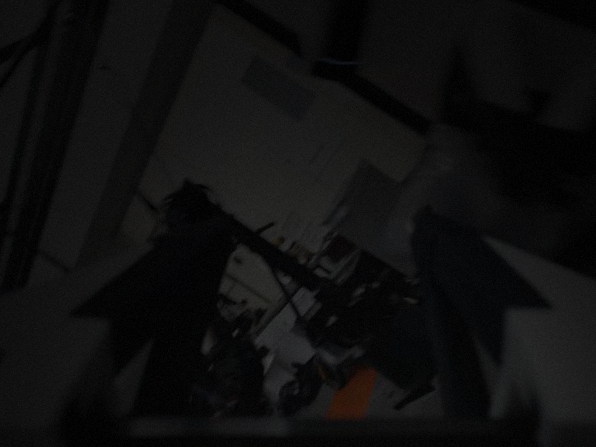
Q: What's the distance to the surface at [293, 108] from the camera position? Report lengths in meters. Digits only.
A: 3.87
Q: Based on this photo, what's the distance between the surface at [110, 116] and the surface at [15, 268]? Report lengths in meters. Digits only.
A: 1.09
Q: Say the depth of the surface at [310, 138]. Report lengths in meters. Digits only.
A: 3.95
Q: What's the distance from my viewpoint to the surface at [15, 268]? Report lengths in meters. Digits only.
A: 3.59
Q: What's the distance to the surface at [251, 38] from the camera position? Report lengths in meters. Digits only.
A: 3.73
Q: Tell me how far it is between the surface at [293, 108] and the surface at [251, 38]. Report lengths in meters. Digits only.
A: 0.51
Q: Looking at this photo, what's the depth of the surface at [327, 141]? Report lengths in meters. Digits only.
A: 3.94
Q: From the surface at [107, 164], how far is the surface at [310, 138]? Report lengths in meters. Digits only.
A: 1.32
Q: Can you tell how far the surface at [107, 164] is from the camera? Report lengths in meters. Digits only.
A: 3.75
